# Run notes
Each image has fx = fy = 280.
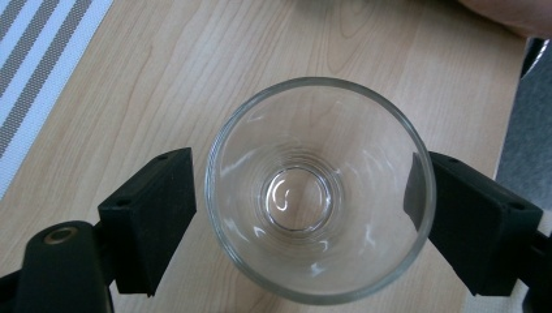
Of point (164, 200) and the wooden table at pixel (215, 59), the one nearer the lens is point (164, 200).
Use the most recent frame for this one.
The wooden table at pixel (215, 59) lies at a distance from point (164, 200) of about 14.6 centimeters.
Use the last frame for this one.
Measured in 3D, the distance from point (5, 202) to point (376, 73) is 26.4 centimeters.
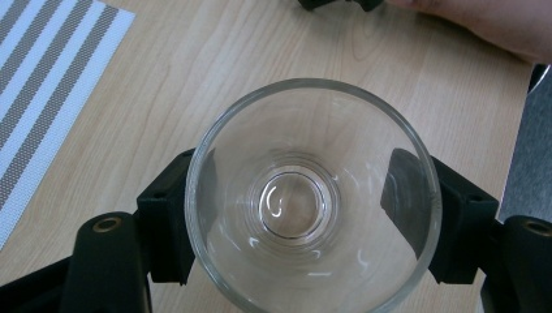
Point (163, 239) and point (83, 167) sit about 16.0 centimeters from each other.
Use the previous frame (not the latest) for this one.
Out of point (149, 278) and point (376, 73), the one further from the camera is point (376, 73).
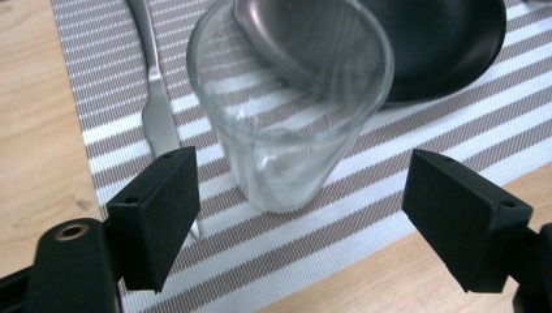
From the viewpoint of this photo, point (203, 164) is 18.7 centimeters away.
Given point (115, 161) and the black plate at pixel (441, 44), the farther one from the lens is the black plate at pixel (441, 44).
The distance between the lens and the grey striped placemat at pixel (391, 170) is 18.9 centimeters.
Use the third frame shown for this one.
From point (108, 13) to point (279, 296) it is 25.3 centimeters.
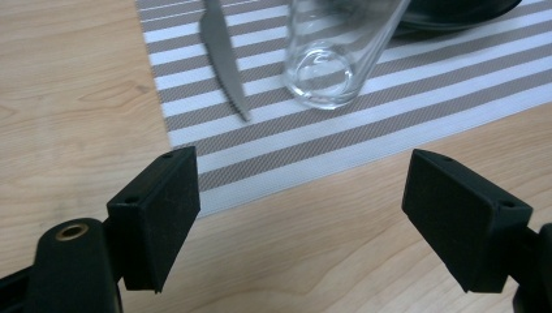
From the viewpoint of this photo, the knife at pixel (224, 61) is 20.2 centimeters away.
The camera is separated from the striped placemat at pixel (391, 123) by 19.2 centimeters.
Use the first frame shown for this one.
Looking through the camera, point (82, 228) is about 6.6 centimeters away.
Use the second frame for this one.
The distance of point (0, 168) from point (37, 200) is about 3.5 centimeters.
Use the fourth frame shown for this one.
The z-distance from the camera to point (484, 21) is 20.0 centimeters.
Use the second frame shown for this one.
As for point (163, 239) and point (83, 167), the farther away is point (83, 167).
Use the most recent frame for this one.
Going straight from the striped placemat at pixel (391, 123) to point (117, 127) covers 18.0 centimeters.
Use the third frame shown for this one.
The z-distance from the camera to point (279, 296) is 16.0 centimeters.
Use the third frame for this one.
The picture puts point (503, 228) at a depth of 6.7 centimeters.
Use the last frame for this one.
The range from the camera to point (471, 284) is 7.3 centimeters.
